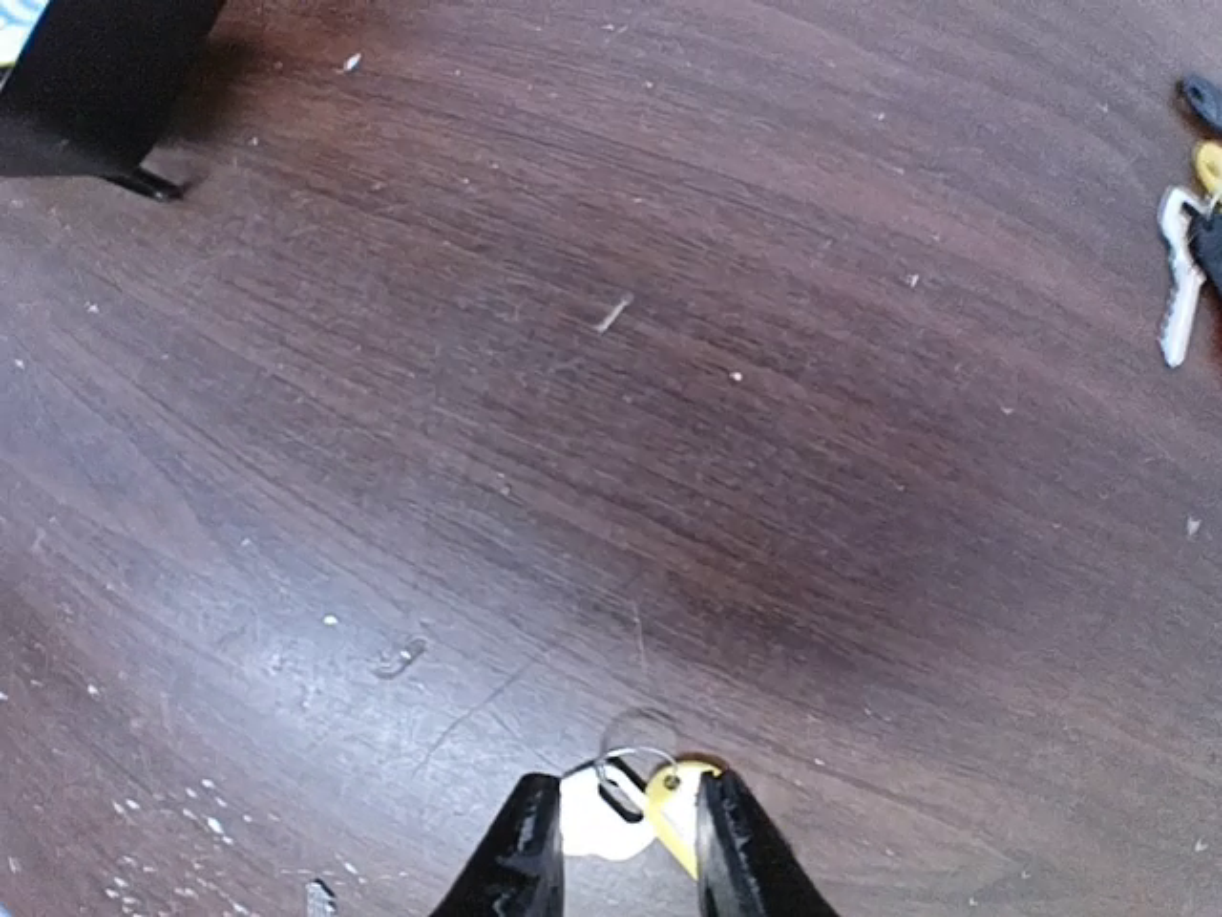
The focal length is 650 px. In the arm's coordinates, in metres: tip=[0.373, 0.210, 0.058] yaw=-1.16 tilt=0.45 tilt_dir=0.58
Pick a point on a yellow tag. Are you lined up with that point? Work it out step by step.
Yellow tag: at (673, 793)
Where the gripper would land: (646, 698)
Offset right in the picture ≈ 0.005 m
Offset up in the picture ≈ -0.025 m
Picture right, in the arm's axes = (cos(yaw), sin(yaw)) = (cos(-1.16), sin(-1.16)) = (0.399, -0.917)
Picture up, in the arm's axes = (-sin(yaw), cos(yaw)) = (0.917, 0.399)
Move = offset right × picture right + offset up × picture up = 0.005 × (0.399, -0.917) + (-0.025) × (0.917, 0.399) = (-0.021, -0.015) m
Goal = tip + move = (0.373, 0.210) + (-0.021, -0.015) = (0.352, 0.195) m
Distance to move = √((-0.021)² + (-0.015)²) = 0.026 m
Lined up (within 0.02 m)? 0.026 ≥ 0.02, so no
